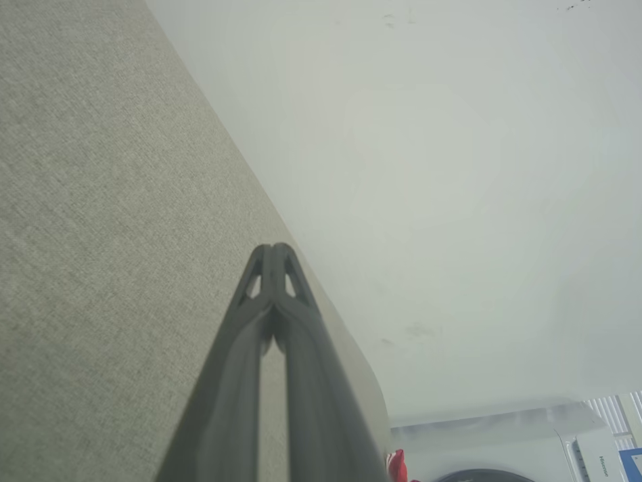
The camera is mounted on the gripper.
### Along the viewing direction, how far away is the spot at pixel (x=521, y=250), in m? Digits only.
0.782

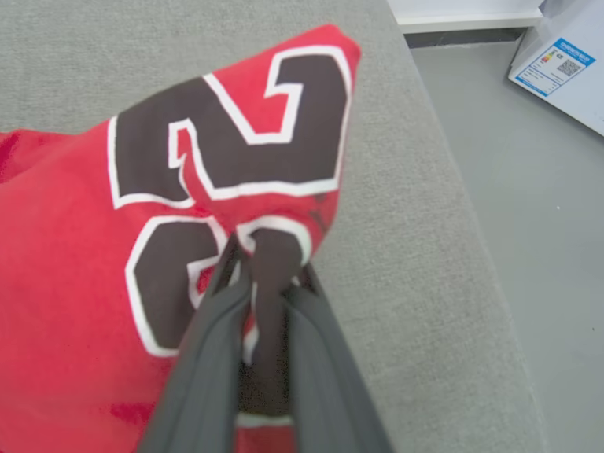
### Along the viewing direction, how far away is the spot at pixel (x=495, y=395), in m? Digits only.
0.201

